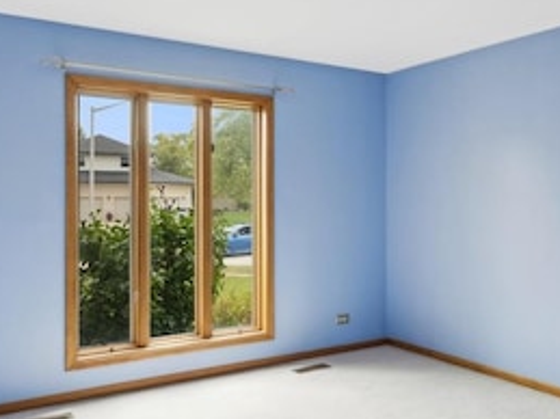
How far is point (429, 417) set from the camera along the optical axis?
3777mm

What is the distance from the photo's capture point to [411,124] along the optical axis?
5367mm

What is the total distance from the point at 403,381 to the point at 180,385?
5.12 ft

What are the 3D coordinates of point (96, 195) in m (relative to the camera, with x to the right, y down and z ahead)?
(-1.19, -0.10, 4.68)

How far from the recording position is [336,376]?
4.76 m

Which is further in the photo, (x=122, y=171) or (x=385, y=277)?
(x=385, y=277)

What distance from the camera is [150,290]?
4.84 metres

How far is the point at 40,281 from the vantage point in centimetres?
444

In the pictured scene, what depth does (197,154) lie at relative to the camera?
16.5ft

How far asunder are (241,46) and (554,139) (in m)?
2.34

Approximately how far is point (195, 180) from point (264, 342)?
1.35m

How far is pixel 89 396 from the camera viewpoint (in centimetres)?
454

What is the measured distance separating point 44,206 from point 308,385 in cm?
208

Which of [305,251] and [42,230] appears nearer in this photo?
[42,230]

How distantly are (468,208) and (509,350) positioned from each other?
1099 mm

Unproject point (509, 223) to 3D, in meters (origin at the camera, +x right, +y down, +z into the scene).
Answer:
(1.64, 0.10, 4.43)

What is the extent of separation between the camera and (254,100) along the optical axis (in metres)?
5.12

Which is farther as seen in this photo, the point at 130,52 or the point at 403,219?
the point at 403,219

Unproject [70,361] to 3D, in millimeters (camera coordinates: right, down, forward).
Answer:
(-1295, 975, 4505)

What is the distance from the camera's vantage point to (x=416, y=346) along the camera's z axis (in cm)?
538

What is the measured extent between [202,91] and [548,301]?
287 cm
